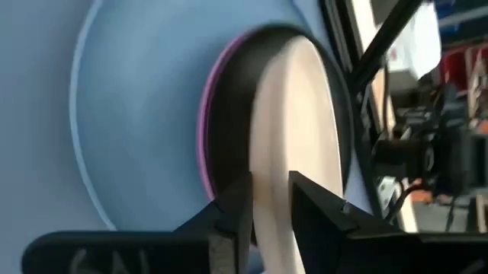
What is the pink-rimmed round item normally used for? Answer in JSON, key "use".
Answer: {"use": "holding food or other items"}
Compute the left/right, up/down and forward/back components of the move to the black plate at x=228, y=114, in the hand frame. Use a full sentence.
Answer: The displacement from the fingertips to the black plate at x=228, y=114 in the end-effector frame is 2.2 centimetres to the left, 1.5 centimetres up and 5.6 centimetres forward.
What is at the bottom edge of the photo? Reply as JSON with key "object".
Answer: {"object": "robot gripper"}
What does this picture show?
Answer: A dark gripper holds a long, pale object over a black dish with a pink rim, with a blue round shape beside it and a blurry, cluttered room at the upper right.
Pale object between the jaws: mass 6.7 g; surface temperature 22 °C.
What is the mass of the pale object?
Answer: The pale object has a mass of 6.7 g.
